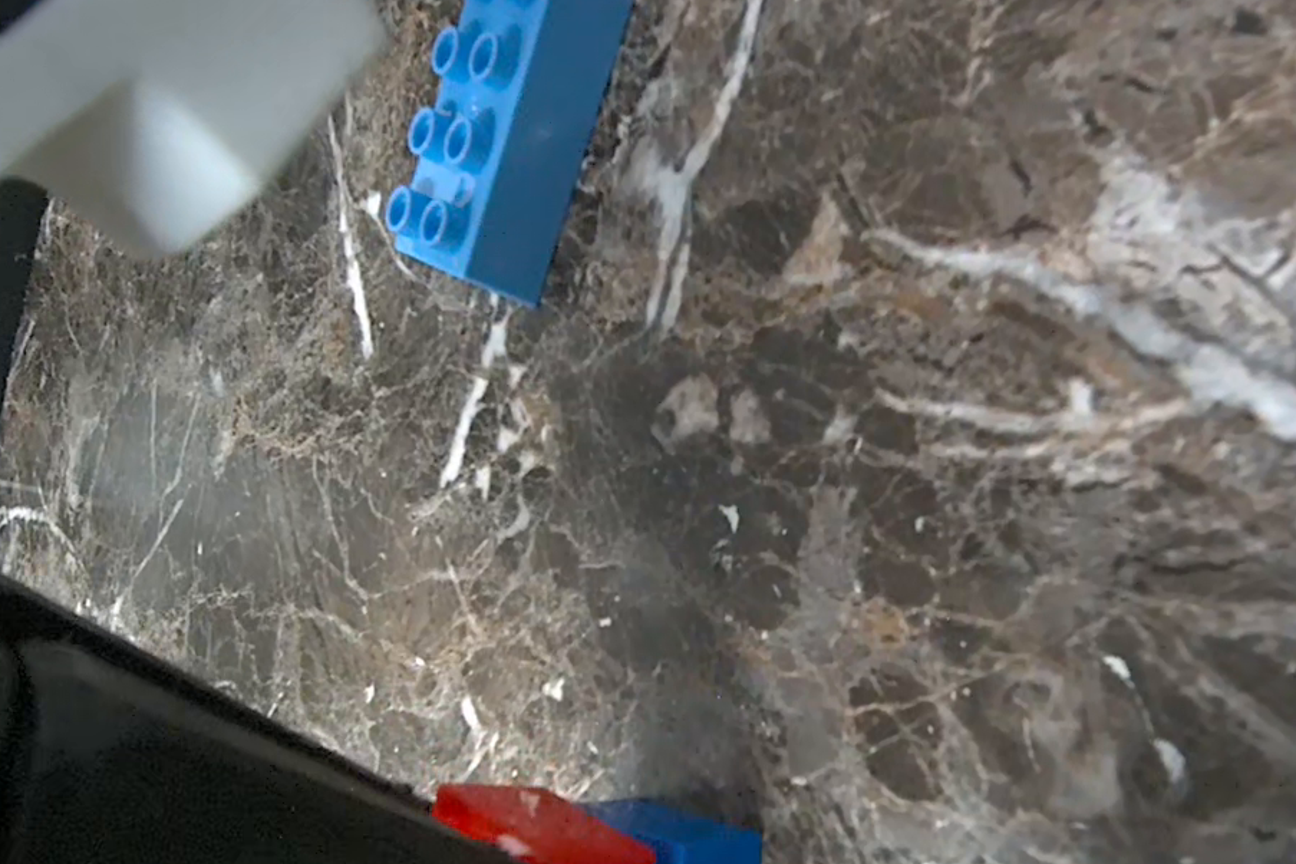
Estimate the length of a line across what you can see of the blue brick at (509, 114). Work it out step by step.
Physical span: about 3.6 cm
Edge pixels: (438, 92), (588, 139)
Apparent span = sqrt((588 - 438)^2 + (139 - 92)^2) = 157 px
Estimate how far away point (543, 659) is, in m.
0.20
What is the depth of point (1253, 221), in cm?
12.0
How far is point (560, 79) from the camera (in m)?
0.20
